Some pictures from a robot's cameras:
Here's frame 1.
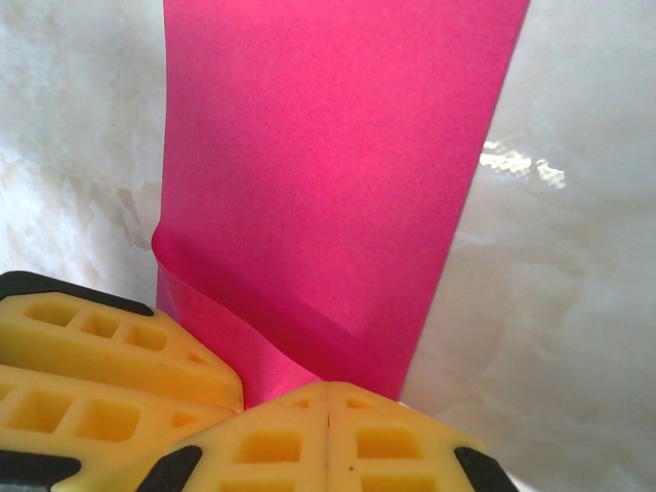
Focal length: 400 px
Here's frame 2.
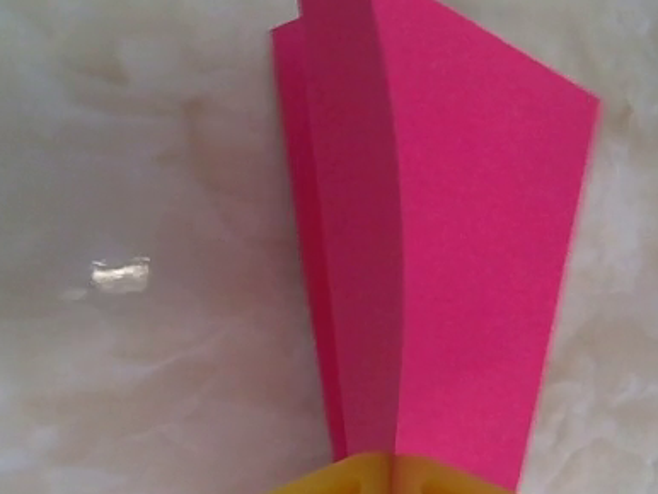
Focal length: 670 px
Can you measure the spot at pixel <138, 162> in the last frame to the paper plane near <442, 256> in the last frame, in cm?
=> ~7.9 cm
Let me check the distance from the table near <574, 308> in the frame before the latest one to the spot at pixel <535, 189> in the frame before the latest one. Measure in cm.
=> ~2.3 cm
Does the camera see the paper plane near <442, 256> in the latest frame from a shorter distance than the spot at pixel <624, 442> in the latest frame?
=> Yes
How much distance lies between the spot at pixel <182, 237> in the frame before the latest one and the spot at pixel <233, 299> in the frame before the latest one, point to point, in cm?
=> ~2.8 cm
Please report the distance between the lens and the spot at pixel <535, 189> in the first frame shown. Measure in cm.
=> ~7.2 cm
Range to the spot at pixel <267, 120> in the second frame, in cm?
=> ~16.0 cm
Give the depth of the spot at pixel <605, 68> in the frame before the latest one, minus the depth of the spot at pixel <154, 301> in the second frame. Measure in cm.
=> -8.7 cm
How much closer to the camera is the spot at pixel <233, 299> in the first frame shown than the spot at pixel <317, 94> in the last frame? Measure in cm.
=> 3.2 cm
